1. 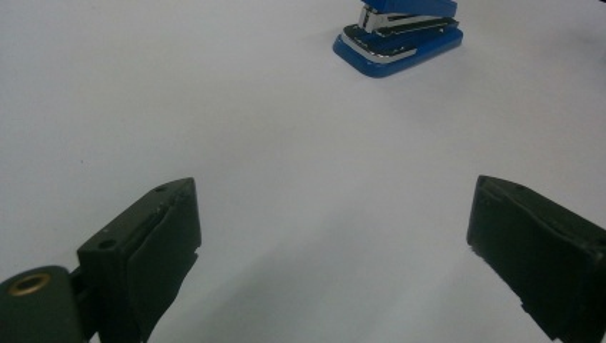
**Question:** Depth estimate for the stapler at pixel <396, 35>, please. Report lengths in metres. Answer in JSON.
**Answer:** {"answer_m": 0.264}

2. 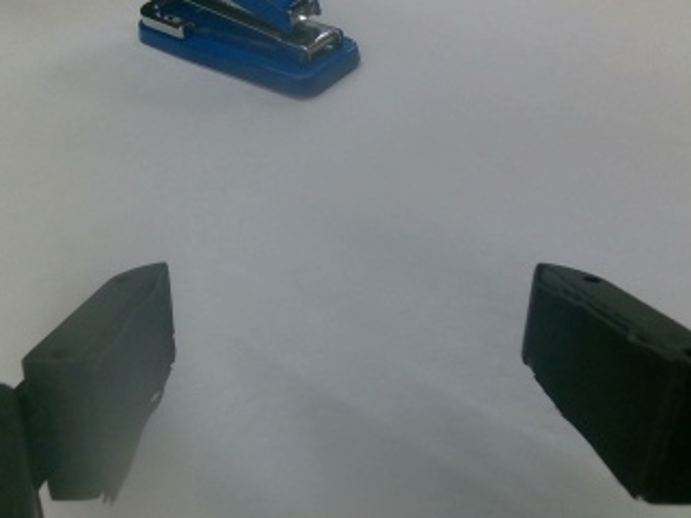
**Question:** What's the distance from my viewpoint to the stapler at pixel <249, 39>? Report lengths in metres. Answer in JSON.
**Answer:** {"answer_m": 0.234}

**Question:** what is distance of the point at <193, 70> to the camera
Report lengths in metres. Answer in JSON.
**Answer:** {"answer_m": 0.246}

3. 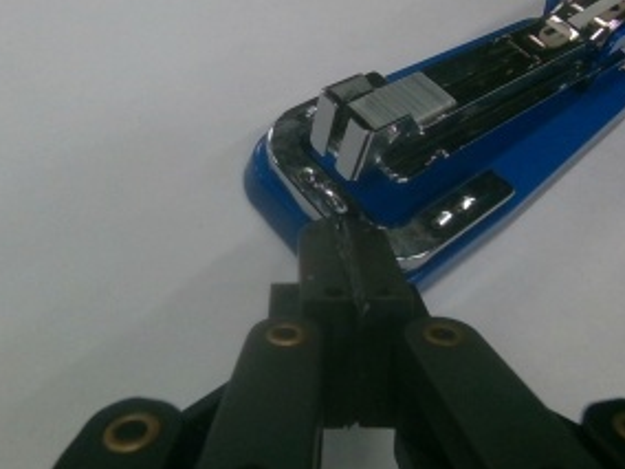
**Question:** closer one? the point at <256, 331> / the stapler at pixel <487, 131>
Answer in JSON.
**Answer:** {"answer": "point at <256, 331>"}

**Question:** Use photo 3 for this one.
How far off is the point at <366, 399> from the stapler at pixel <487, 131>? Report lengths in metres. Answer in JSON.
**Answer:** {"answer_m": 0.077}

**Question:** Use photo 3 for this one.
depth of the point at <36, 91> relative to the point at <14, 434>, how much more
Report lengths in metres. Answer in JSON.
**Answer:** {"answer_m": 0.047}

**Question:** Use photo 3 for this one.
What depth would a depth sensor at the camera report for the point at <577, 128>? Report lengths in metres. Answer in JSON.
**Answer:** {"answer_m": 0.149}

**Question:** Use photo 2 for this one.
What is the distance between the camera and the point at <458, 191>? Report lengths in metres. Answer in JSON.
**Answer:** {"answer_m": 0.183}

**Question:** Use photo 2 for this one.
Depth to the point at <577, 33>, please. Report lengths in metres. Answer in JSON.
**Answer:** {"answer_m": 0.260}

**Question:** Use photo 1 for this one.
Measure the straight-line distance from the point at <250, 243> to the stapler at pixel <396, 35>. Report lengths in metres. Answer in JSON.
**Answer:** {"answer_m": 0.218}

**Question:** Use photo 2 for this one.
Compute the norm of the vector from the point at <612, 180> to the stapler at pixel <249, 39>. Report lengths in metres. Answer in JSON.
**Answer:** {"answer_m": 0.176}

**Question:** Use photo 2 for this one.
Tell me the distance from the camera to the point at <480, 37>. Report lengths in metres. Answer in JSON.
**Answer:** {"answer_m": 0.260}

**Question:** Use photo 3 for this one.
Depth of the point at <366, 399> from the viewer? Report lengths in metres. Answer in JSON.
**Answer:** {"answer_m": 0.076}

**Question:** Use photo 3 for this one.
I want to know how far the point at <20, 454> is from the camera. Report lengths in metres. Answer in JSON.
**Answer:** {"answer_m": 0.090}

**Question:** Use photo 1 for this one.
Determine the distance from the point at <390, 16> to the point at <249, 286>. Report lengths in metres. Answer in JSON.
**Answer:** {"answer_m": 0.227}

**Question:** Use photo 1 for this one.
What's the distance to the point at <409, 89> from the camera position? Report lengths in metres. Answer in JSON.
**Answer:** {"answer_m": 0.247}

